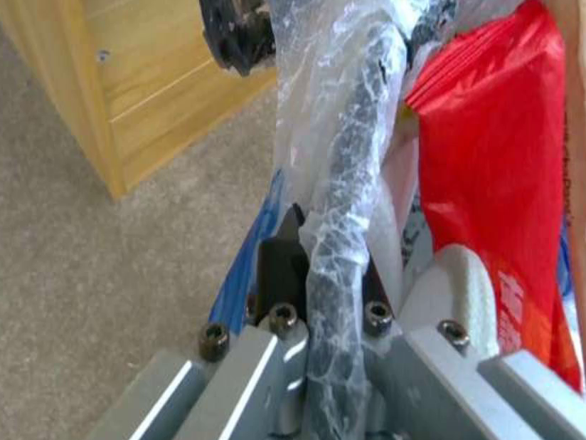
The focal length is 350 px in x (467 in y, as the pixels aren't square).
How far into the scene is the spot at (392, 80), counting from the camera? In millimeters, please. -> 128 mm
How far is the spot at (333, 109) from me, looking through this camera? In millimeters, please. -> 143 mm
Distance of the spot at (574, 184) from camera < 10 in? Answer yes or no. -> yes
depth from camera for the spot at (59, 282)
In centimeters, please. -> 35.0 cm
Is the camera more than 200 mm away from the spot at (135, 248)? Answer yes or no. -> yes
